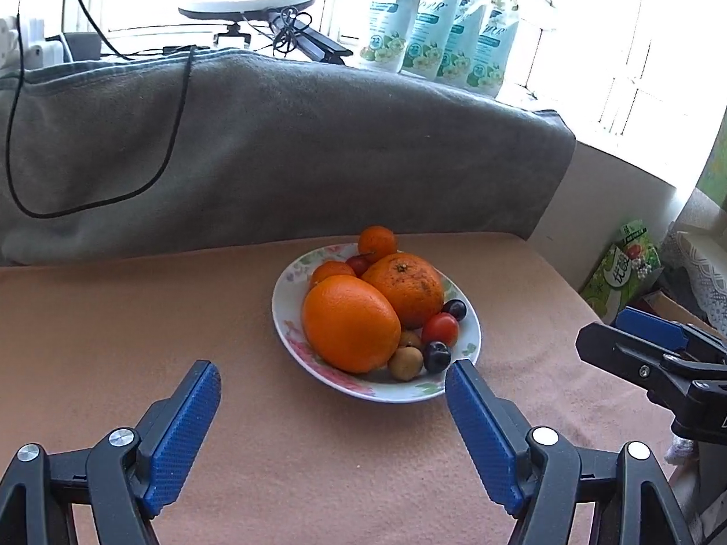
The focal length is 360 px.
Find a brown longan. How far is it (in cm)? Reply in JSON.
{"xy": [401, 364], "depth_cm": 25.2}
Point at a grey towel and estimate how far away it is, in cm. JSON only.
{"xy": [236, 146], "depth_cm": 27.1}
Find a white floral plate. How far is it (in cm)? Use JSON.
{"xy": [466, 349], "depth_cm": 27.7}
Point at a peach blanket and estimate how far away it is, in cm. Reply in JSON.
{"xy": [107, 349], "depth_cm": 24.1}
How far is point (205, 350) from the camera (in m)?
0.265
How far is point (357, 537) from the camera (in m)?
0.170
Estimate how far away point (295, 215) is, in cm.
34.3
